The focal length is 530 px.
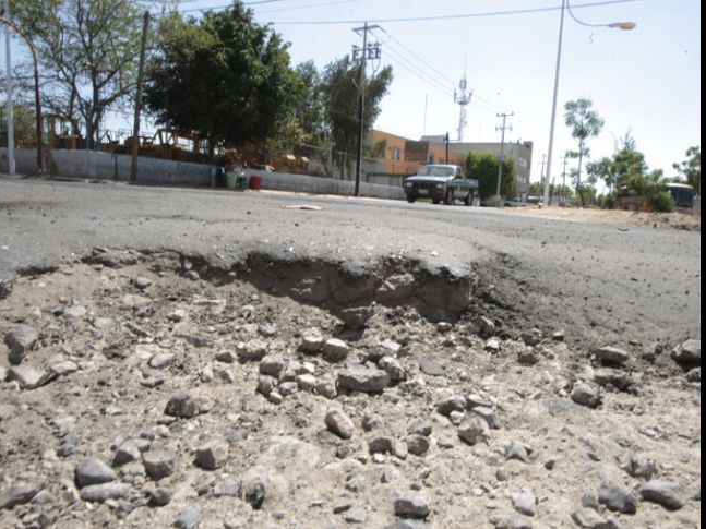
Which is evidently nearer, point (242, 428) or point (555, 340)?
point (242, 428)

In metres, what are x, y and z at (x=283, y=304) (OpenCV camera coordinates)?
(-0.43, 0.25, 3.27)

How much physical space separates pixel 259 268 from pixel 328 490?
185 centimetres

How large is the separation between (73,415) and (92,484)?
16.0 inches

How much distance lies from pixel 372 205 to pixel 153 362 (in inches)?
345

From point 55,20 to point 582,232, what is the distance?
26.7m

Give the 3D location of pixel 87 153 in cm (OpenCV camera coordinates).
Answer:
(-1145, -481, 2266)

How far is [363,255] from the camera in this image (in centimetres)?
363

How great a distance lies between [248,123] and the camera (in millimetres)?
25453

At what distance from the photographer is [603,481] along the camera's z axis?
2182 mm

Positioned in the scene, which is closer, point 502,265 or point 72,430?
point 72,430

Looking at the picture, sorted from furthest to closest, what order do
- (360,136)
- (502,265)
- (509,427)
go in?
(360,136)
(502,265)
(509,427)

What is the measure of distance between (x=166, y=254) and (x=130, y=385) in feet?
4.19

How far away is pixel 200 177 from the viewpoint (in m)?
25.5

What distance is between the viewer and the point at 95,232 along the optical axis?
377 centimetres

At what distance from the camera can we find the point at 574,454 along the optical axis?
2353 mm

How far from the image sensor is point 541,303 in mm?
3626

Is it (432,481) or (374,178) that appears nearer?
(432,481)

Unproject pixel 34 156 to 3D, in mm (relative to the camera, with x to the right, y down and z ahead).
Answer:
(-14106, -4785, 23213)

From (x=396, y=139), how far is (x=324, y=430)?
52.0m

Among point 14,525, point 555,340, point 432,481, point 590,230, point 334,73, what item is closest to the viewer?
point 14,525

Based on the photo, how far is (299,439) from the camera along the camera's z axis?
90.0 inches

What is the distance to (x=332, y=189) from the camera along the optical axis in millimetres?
33176
